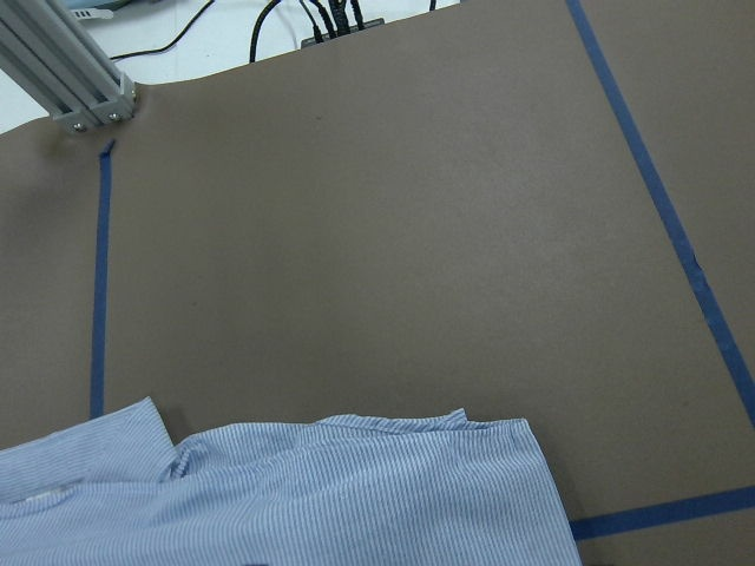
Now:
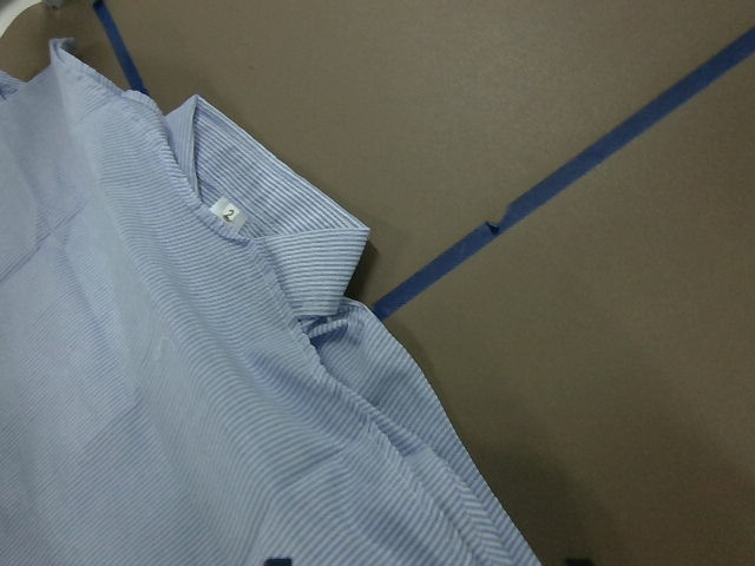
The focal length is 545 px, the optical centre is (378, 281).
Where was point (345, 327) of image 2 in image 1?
out of view
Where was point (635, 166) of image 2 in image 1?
out of view
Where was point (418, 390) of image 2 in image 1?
out of view
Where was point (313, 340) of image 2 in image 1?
out of view
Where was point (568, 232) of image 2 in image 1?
out of view
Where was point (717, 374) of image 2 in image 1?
out of view
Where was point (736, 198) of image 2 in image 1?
out of view
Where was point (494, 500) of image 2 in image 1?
out of view
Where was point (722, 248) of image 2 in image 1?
out of view
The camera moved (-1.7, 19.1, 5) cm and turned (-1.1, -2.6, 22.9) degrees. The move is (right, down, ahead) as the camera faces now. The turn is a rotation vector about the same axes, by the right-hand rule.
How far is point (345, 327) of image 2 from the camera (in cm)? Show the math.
Match in image 1: out of view, so can't triangulate
Depth ≈ 26.4 cm
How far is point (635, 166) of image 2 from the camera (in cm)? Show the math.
Match in image 1: out of view, so can't triangulate
Depth ≈ 24.0 cm
